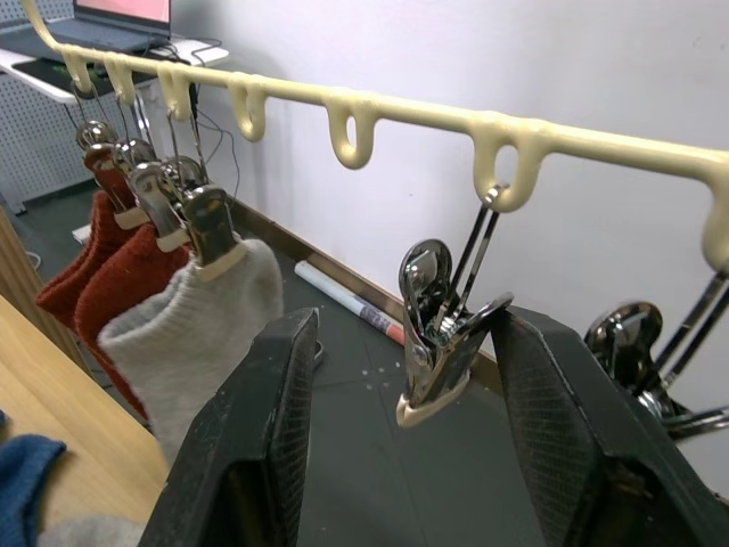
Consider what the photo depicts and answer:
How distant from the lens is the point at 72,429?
0.31m

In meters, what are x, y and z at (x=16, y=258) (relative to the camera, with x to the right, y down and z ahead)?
(-0.376, -0.014, 0.475)

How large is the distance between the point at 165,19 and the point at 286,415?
1.32 meters

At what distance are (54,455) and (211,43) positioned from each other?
113.8 centimetres

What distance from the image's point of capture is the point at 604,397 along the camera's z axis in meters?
0.07

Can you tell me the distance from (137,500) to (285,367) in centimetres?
27.6

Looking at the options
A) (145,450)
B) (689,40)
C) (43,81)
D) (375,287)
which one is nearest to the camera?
(145,450)

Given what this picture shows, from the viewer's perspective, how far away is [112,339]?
190 millimetres

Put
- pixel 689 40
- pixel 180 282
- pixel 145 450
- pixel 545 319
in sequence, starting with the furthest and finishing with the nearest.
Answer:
pixel 689 40
pixel 145 450
pixel 180 282
pixel 545 319

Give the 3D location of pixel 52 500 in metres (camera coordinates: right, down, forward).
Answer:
(-0.195, 0.143, 0.276)

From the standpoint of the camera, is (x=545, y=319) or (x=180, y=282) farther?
(x=180, y=282)

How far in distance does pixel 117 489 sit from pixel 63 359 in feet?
0.42

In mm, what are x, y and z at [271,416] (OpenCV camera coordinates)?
(-14, 21, 65)

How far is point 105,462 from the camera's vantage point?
0.30m

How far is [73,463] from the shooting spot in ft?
0.97

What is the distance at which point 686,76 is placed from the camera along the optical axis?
663 millimetres

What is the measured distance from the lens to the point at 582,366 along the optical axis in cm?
7.1

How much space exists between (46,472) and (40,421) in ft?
0.15

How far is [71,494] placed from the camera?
0.919ft

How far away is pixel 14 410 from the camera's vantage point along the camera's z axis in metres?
0.32

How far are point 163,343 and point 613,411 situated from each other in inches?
7.13

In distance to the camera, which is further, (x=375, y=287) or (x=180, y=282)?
(x=375, y=287)

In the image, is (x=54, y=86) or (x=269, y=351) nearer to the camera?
(x=269, y=351)
